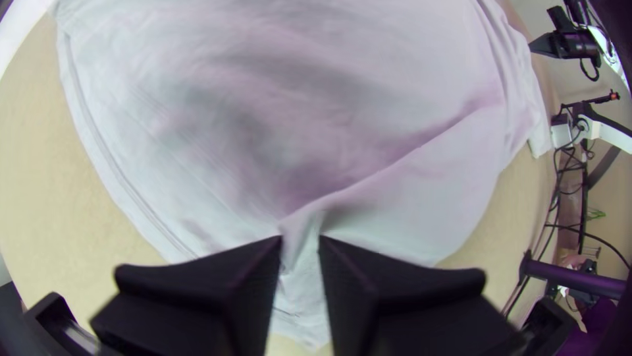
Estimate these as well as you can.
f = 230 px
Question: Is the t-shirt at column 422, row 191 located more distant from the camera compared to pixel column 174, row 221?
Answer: yes

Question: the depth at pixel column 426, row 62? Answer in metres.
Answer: around 0.160 metres

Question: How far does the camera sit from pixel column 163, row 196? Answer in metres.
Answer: around 0.122 metres

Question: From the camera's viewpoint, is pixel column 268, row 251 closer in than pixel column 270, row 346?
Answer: yes

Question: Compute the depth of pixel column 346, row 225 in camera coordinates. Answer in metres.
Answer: around 0.144 metres

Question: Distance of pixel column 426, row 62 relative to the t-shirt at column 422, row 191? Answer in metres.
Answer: around 0.114 metres

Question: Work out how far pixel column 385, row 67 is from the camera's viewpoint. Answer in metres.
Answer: around 0.152 metres

